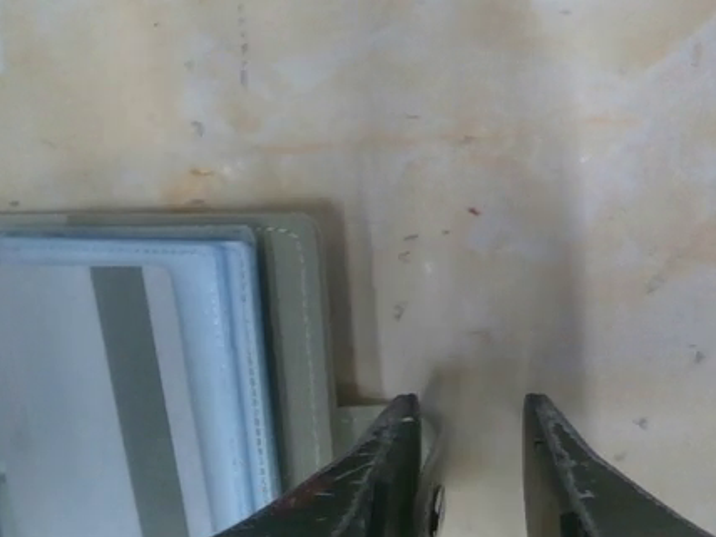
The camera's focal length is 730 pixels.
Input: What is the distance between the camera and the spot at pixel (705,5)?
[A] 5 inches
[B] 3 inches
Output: A
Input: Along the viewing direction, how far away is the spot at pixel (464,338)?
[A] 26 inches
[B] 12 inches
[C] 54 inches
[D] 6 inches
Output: D
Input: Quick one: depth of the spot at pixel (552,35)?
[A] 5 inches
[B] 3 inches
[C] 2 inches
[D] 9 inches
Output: A
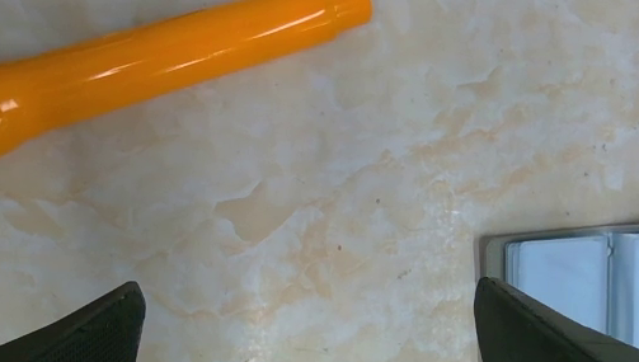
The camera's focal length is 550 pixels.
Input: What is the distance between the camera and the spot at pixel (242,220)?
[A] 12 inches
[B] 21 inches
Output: A
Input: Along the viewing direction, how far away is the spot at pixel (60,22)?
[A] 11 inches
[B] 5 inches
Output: A
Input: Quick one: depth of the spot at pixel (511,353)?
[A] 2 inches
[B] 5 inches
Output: B
